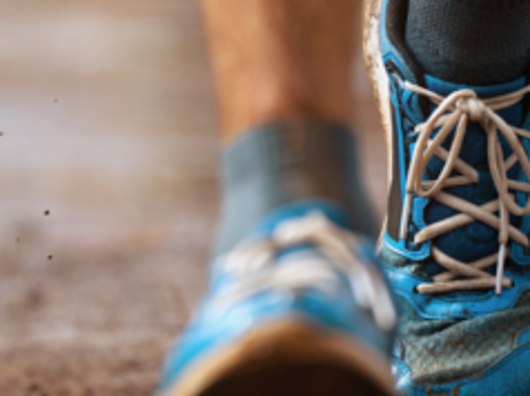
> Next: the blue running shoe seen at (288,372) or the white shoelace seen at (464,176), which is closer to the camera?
blue running shoe
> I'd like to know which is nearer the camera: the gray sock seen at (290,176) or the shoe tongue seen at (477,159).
gray sock
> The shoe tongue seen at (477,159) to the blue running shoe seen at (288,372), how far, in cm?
31.1
